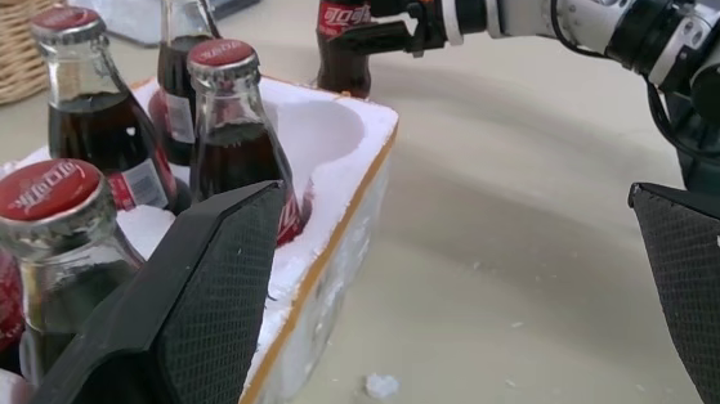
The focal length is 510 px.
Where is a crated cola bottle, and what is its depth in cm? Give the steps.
Position in the image: (238, 152)
Edge pixels: (193, 155), (276, 135)
Size in pixels = sqrt((276 - 193)^2 + (155 - 135)^2) = 85 px
Real size: about 3.8 cm
Depth = focal length * real size / size in pixels = 510 * 3.8 / 85 = 22.8 cm
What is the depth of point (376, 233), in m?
0.380
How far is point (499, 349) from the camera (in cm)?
31.1
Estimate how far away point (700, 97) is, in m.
0.346
